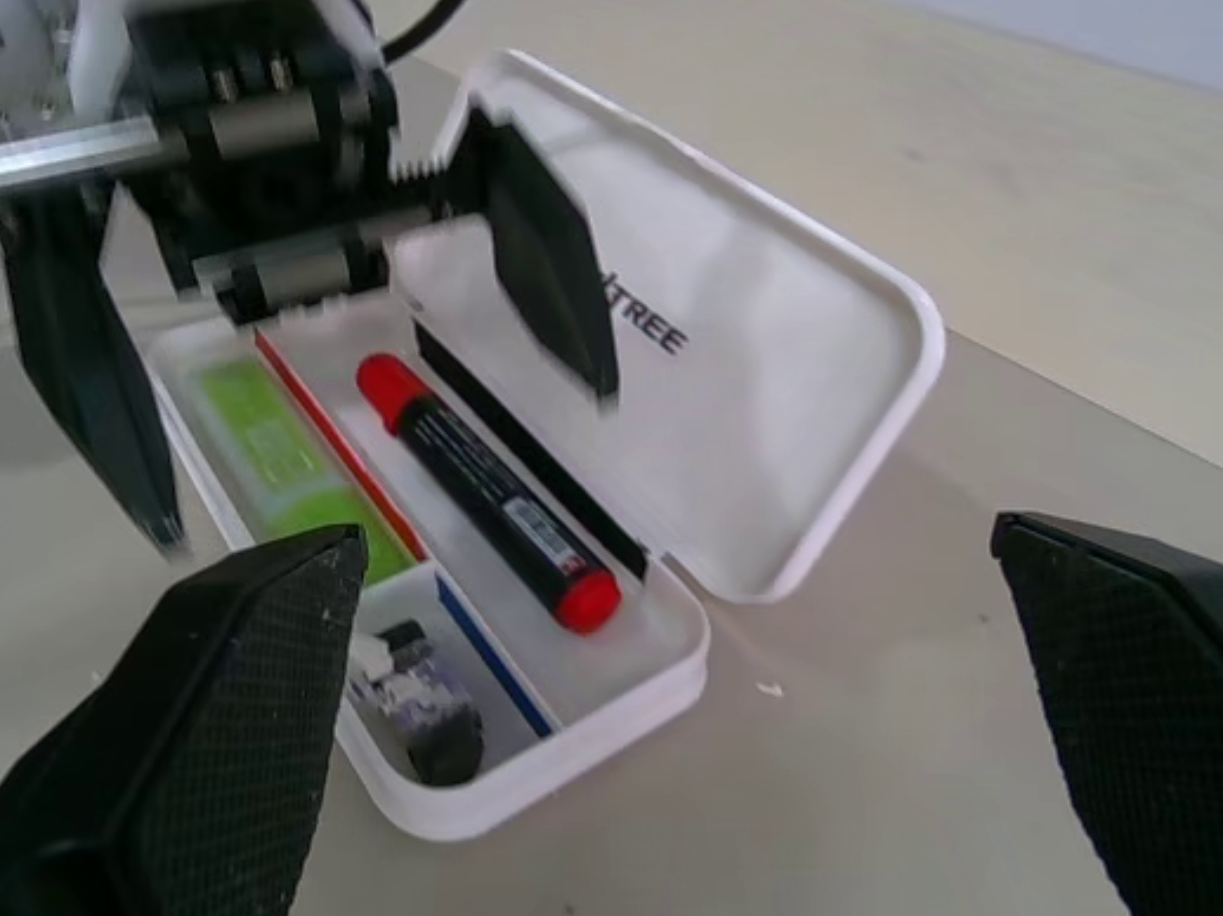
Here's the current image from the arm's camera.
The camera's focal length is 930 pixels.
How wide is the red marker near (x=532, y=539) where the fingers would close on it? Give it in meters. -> 0.017 m
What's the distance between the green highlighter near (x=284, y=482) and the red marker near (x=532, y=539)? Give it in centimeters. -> 7.6 cm
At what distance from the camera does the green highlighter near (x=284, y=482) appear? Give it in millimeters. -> 263 mm
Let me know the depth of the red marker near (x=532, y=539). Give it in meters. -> 0.244 m
